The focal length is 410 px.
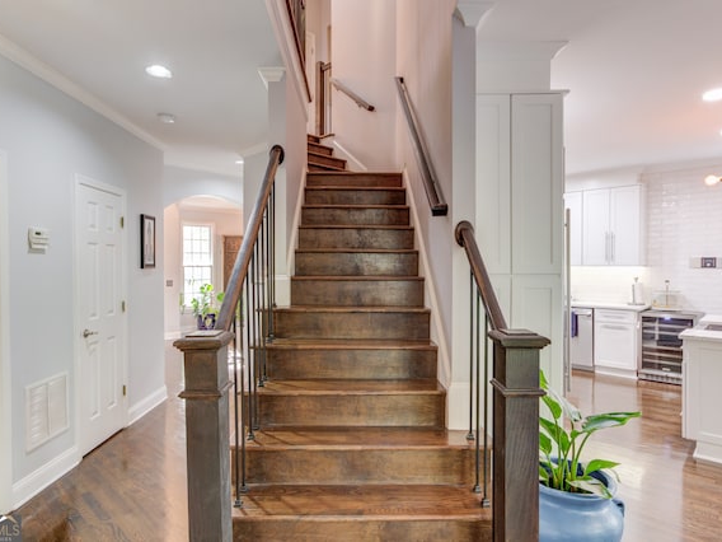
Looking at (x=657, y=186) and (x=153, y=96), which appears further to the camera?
(x=657, y=186)

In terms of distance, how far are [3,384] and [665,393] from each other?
6.09 meters

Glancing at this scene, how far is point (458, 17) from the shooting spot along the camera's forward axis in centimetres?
210

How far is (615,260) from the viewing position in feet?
19.0

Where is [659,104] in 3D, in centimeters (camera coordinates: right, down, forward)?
(252, -140, 354)

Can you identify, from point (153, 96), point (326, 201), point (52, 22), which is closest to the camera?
point (52, 22)

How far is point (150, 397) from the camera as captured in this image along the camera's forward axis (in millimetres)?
4048

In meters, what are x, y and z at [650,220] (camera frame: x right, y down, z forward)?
(3.92, -0.68, 5.69)

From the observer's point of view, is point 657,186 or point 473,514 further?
point 657,186

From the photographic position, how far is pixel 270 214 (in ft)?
8.77

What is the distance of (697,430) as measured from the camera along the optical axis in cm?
319

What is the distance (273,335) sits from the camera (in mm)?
2647

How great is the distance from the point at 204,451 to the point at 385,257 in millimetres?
2024

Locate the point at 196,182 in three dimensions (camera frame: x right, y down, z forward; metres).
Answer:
(-2.26, -1.21, 5.50)

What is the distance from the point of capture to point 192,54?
2.44 metres

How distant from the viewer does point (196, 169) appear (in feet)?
18.0

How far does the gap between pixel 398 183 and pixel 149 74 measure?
7.66ft

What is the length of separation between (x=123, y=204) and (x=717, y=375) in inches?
196

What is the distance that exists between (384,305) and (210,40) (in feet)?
6.42

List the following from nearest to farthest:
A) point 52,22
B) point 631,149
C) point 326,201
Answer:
point 52,22
point 326,201
point 631,149

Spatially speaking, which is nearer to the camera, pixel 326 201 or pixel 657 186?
pixel 326 201

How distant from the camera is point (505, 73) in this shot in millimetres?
2578

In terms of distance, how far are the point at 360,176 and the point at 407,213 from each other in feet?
2.78
